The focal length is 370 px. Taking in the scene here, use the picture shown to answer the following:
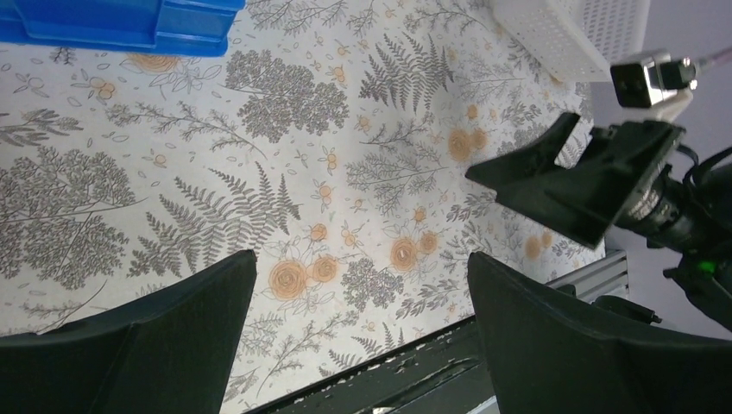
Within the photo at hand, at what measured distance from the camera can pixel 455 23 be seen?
0.504m

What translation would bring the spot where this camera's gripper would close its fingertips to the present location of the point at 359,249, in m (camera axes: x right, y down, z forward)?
(-0.007, 0.024, 0.267)

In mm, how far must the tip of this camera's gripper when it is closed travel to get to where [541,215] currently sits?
184

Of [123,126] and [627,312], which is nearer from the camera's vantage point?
[123,126]

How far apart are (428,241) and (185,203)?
0.283 metres

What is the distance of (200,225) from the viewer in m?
0.328

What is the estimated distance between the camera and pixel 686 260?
327mm

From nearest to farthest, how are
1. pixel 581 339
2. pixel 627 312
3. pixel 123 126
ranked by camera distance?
pixel 581 339 → pixel 123 126 → pixel 627 312

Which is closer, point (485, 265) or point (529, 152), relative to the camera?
point (485, 265)

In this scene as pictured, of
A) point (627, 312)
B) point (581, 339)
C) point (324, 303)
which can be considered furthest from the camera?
point (627, 312)

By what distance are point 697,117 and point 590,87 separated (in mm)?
174

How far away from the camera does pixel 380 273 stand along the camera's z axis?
43.1 centimetres

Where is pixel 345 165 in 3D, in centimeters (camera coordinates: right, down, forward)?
(-2.5, -5.1, 40.9)

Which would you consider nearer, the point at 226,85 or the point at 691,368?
the point at 691,368

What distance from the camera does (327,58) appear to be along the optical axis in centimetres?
39.8

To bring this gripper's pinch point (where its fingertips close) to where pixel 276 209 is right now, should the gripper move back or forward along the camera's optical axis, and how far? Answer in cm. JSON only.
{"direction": "forward", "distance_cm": 21.7}

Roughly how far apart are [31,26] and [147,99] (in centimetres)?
7.9

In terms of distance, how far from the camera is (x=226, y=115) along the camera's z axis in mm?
341

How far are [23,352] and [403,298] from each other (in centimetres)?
41.8

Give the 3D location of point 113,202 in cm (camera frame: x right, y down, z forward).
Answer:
(-20.3, -0.7, 29.3)

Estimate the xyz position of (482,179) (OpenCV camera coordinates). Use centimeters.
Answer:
(11.3, -3.1, 36.4)

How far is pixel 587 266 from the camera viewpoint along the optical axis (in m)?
0.681

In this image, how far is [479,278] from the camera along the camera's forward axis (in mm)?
136

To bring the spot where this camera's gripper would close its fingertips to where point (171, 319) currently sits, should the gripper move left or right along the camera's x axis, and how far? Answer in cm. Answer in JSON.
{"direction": "left", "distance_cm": 4.4}

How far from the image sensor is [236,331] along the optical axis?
0.129 metres

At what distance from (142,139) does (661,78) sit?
1.383 feet

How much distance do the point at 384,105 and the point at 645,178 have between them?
0.271 meters
